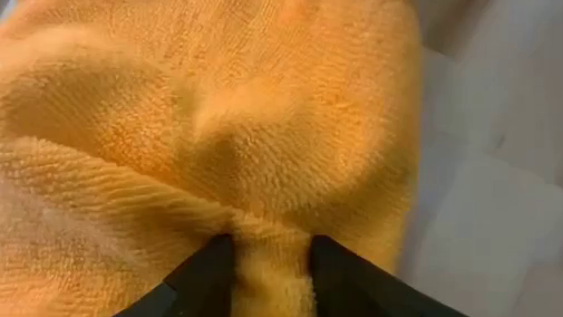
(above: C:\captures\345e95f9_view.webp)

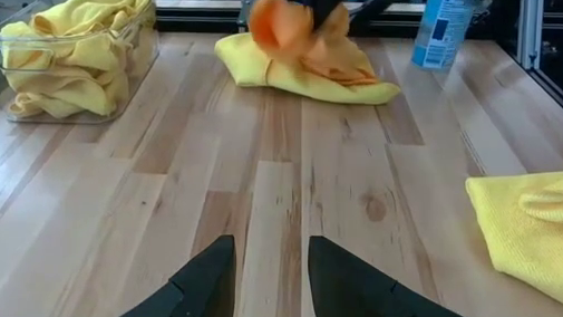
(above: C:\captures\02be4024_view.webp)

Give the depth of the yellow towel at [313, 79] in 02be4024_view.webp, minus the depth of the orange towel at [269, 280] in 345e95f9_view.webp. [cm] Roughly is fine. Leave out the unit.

34

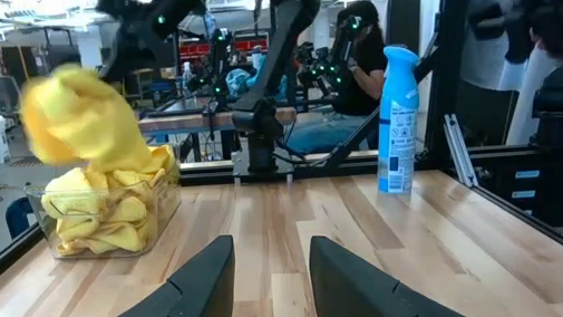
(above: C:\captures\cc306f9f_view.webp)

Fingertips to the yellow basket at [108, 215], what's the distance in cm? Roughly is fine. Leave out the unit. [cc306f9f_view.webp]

43

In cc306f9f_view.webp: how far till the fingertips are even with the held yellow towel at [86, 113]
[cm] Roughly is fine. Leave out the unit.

39

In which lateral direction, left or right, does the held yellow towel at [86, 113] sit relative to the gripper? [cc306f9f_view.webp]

left

